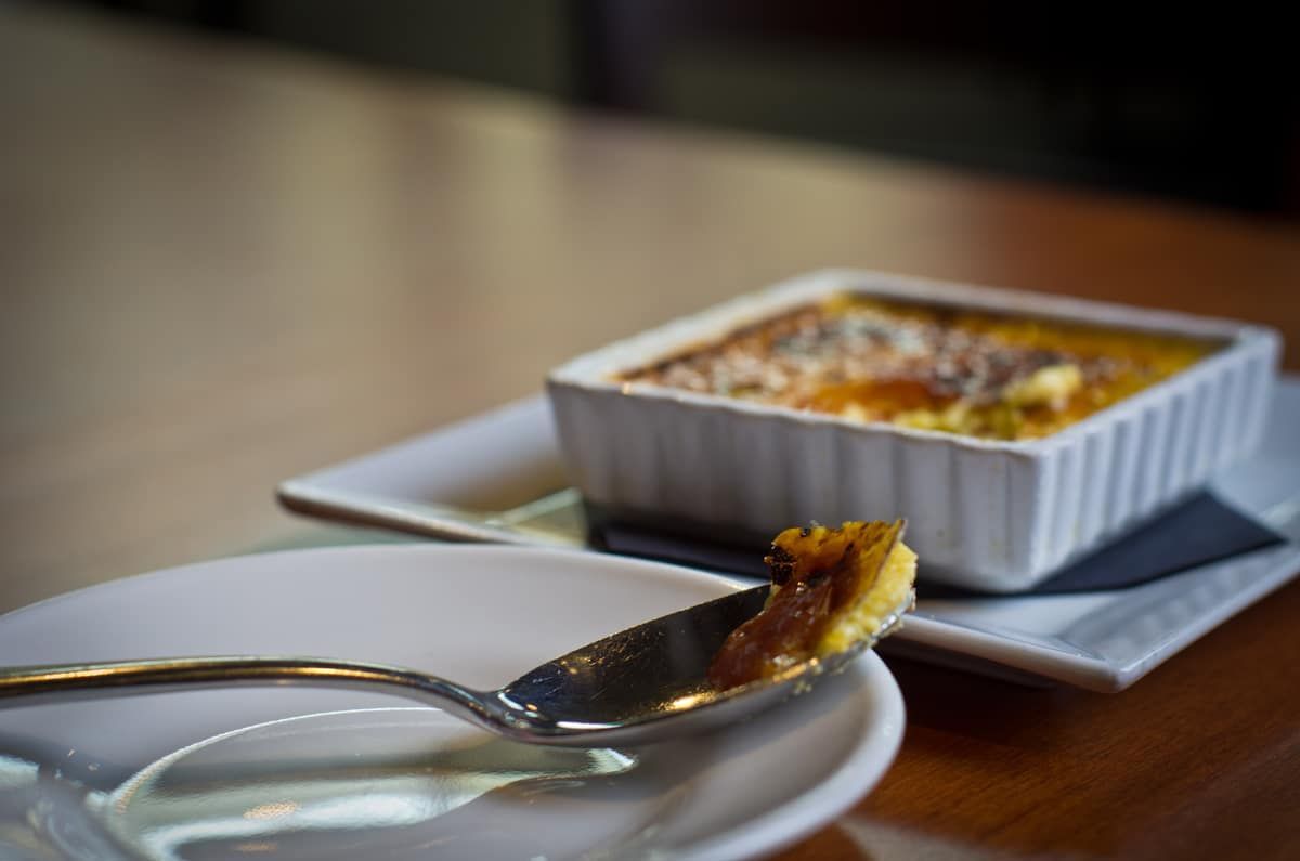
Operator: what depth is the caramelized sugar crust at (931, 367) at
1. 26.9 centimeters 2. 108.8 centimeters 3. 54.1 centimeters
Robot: 3
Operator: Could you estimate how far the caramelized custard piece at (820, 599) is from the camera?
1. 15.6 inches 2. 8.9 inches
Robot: 1
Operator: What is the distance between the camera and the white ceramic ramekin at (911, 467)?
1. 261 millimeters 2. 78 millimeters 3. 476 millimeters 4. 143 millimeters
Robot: 3
